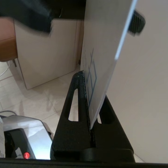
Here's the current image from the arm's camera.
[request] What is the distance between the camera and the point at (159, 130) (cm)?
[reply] 62.9 cm.
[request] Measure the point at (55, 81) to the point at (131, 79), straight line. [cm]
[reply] 69.4 cm.
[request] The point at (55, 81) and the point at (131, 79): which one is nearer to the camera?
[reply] The point at (131, 79).
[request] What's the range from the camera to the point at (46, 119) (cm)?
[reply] 95.6 cm.
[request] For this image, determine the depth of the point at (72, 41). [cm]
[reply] 102.4 cm.
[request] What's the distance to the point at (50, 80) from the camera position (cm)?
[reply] 115.7 cm.
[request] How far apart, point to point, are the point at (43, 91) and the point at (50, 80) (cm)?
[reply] 11.0 cm.
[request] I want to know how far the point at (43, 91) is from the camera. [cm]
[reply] 108.9 cm.
